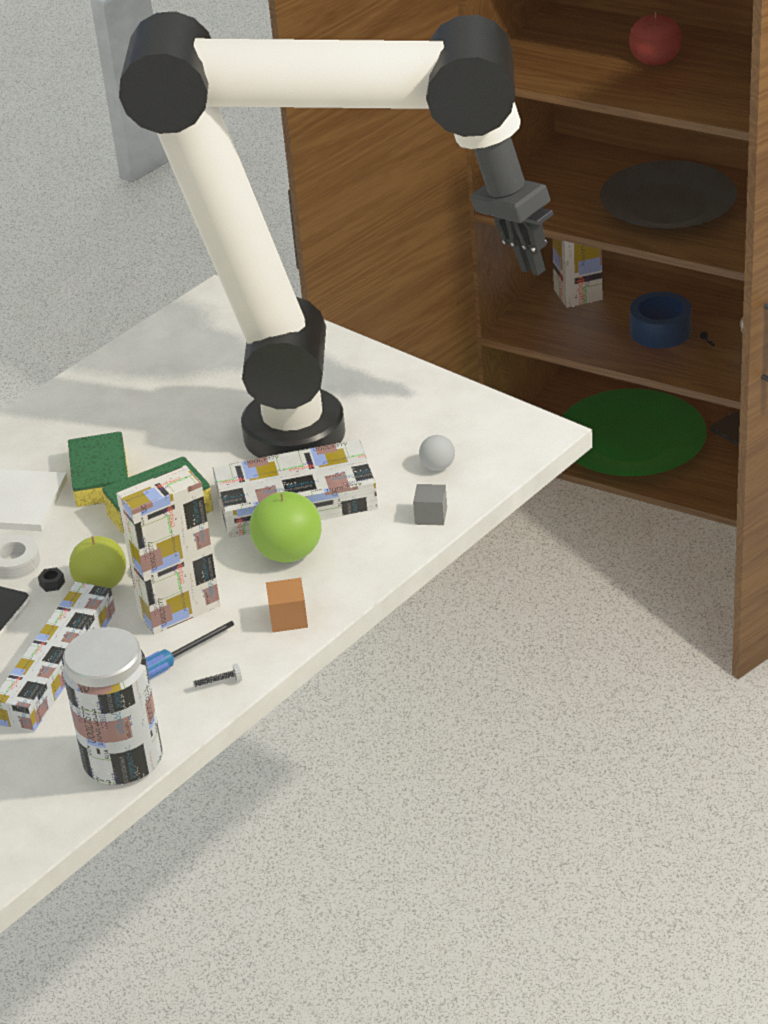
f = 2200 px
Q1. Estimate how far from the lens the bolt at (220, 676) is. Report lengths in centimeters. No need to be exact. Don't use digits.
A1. Two hundred thirty-three centimetres

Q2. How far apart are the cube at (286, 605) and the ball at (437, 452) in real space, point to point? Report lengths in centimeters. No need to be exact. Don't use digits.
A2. Thirty-one centimetres

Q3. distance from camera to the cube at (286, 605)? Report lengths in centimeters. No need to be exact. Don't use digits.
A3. Two hundred thirty-eight centimetres

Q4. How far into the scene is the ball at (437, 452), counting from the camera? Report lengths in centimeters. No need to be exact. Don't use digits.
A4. Two hundred fifty-nine centimetres

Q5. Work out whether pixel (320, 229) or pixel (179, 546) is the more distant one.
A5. Pixel (320, 229)

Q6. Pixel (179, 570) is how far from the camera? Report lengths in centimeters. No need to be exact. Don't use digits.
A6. Two hundred thirty-nine centimetres

